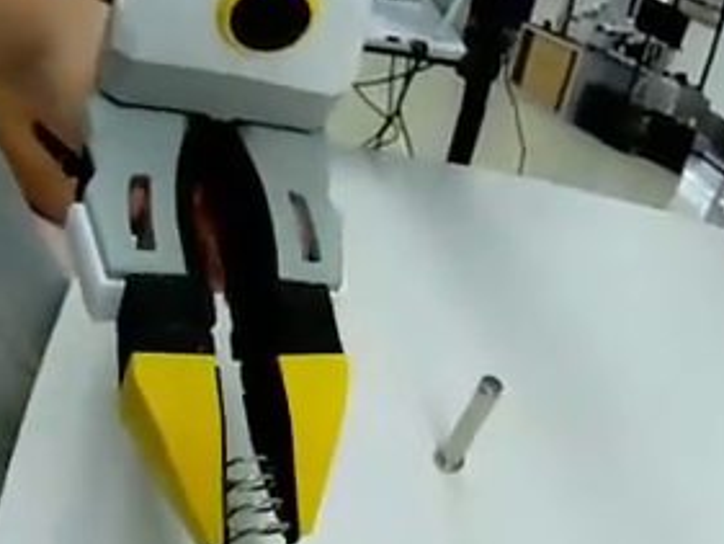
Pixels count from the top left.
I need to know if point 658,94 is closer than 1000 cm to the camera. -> yes
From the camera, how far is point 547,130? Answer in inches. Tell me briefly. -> Point 547,130 sits 164.0 in from the camera.
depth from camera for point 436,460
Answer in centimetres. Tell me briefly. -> Along the camera's viewing axis, point 436,460 is 27.1 cm out.
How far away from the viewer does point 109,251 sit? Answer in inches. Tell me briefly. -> The distance from the camera to point 109,251 is 5.0 in.
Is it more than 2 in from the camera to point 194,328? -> yes
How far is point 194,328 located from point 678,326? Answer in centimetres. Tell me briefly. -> A string stretched from point 194,328 to point 678,326 would measure 49.4 cm.
